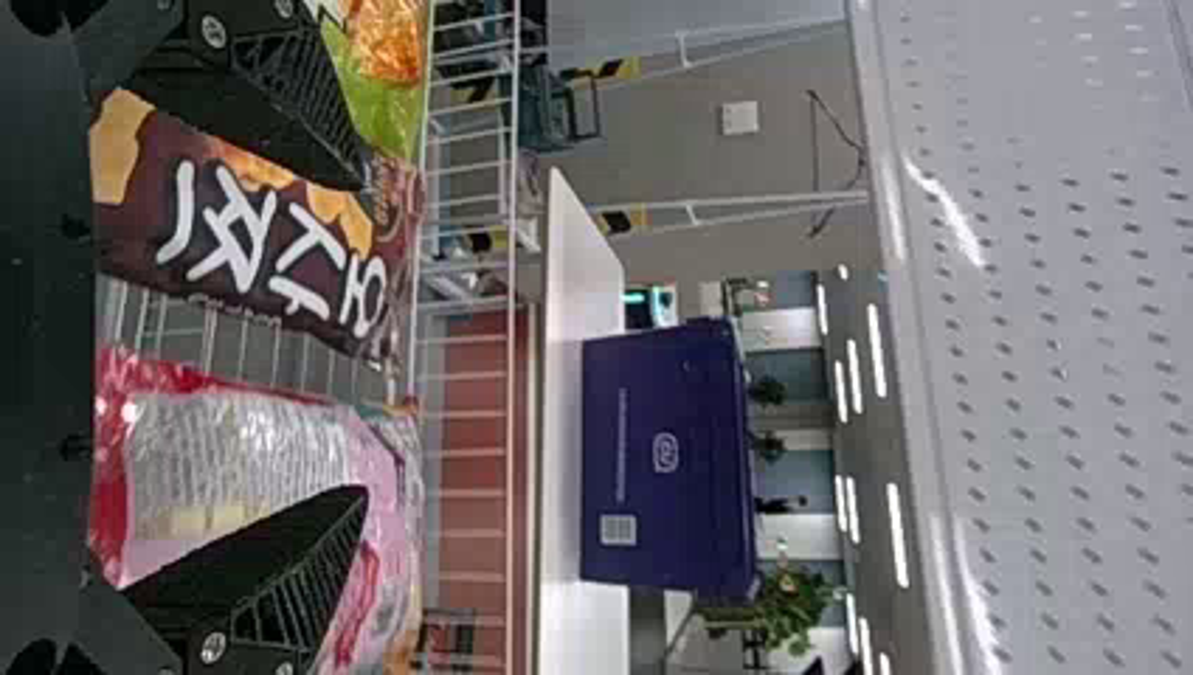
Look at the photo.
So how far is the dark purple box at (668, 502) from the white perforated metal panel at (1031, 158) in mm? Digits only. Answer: 922
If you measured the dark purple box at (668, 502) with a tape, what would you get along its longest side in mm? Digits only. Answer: 493
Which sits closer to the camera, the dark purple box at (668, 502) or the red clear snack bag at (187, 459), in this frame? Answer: red clear snack bag
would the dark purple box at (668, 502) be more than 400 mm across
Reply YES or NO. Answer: NO
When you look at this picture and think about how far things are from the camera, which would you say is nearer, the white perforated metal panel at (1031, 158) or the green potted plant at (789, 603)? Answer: white perforated metal panel
